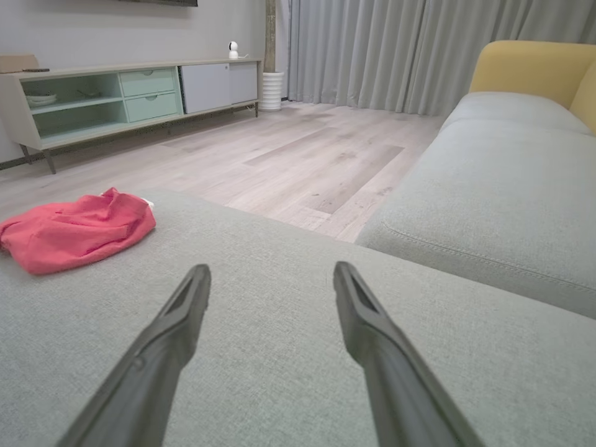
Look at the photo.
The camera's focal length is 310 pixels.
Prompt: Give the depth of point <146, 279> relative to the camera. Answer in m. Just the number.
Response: 0.31

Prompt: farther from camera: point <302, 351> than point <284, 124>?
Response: no

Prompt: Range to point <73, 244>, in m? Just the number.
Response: 0.32

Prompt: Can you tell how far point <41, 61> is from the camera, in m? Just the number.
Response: 1.67

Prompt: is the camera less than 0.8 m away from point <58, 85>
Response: no

